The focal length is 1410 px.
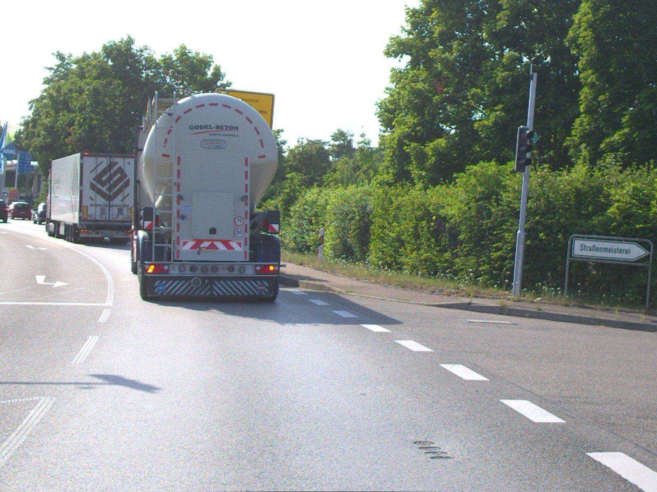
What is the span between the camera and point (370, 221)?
38240 mm

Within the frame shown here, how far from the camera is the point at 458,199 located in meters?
33.0

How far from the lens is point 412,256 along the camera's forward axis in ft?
108

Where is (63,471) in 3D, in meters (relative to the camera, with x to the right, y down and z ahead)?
(-1.60, 1.35, 8.48)

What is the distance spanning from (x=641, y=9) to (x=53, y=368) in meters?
20.4

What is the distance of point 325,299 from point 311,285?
14.5 feet

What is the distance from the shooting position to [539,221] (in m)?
28.5

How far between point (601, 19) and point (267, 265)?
36.7 feet

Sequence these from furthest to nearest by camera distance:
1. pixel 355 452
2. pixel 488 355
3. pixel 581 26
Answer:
1. pixel 581 26
2. pixel 488 355
3. pixel 355 452

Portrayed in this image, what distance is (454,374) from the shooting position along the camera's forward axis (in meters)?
14.4

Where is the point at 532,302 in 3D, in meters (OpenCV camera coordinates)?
(3.82, 1.06, 26.33)

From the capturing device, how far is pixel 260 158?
82.7 feet

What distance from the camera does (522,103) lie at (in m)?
35.1

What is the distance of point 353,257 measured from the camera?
132 ft

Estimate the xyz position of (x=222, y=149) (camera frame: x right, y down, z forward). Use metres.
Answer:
(-1.88, -1.72, 25.02)

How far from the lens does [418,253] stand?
3297cm

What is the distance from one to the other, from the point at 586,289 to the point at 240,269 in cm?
734

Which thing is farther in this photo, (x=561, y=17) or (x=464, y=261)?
(x=561, y=17)

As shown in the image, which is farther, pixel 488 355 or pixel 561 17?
pixel 561 17

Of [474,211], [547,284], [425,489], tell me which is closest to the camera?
[425,489]

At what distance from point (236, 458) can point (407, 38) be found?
32.5m

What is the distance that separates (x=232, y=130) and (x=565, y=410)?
562 inches
